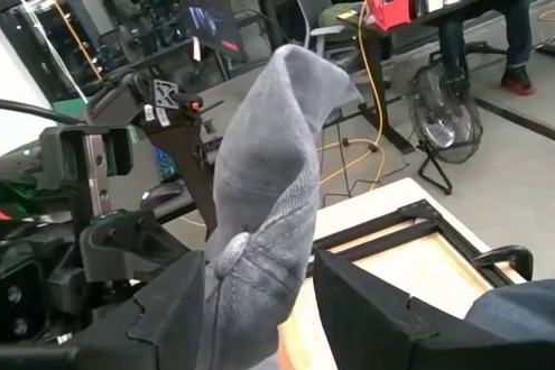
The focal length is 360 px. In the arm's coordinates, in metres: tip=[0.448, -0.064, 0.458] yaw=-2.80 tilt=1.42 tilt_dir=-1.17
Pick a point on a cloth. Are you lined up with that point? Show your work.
Cloth: at (528, 312)
Spot straight below the gripper: (278, 295)
Offset right in the picture ≈ 0.184 m
Offset up in the picture ≈ 0.154 m, ignoring height (the point only appears below the landing spot because of the viewpoint)
Picture right, in the arm's axes = (cos(yaw), sin(yaw)) = (cos(-2.80), sin(-2.80)) = (-0.942, -0.335)
Picture up, in the arm's axes = (-sin(yaw), cos(yaw)) = (0.335, -0.942)
Move = offset right × picture right + offset up × picture up = 0.184 × (-0.942, -0.335) + 0.154 × (0.335, -0.942) = (-0.122, -0.207) m
Goal = tip + move = (0.448, -0.064) + (-0.122, -0.207) = (0.326, -0.271) m
Length of the move = √((-0.122)² + (-0.207)²) = 0.240 m
Lined up (within 0.02 m)? 0.240 ≥ 0.02, so no
